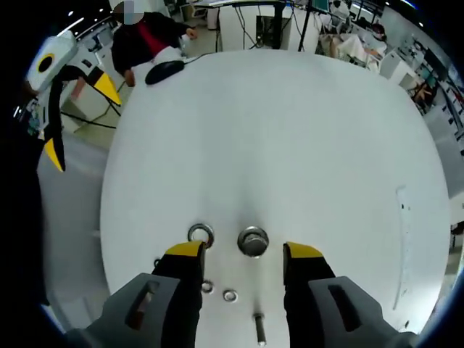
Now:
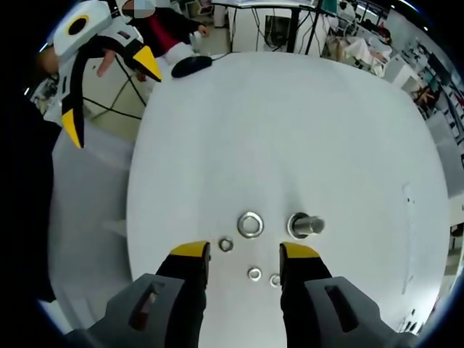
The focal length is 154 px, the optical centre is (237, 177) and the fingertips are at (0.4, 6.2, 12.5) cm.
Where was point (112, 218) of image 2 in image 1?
[90, 224]
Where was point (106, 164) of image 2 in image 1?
[83, 173]
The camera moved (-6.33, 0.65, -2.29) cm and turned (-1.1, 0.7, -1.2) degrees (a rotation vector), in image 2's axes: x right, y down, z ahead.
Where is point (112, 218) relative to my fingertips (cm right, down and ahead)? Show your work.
Match in image 1: (90, 224)
Lens distortion: too large to triangulate
Estimated depth ≈ 19.9 cm
Right of the camera ≈ -21.9 cm
Down from the camera ≈ 7.3 cm
From the fingertips = (right, down, depth) − fingertips = (-21.9, 7.3, 19.9) − (0.4, 6.2, 12.5) = (-22.3, 1.1, 7.4) cm
Between the fingers? no
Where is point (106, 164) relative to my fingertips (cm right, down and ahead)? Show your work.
Match in image 1: (83, 173)
Lens distortion: too large to triangulate
Estimated depth ≈ 20.1 cm
Right of the camera ≈ -23.2 cm
Down from the camera ≈ -2.4 cm
From the fingertips = (right, down, depth) − fingertips = (-23.2, -2.4, 20.1) − (0.4, 6.2, 12.5) = (-23.6, -8.6, 7.6) cm
Between the fingers? no
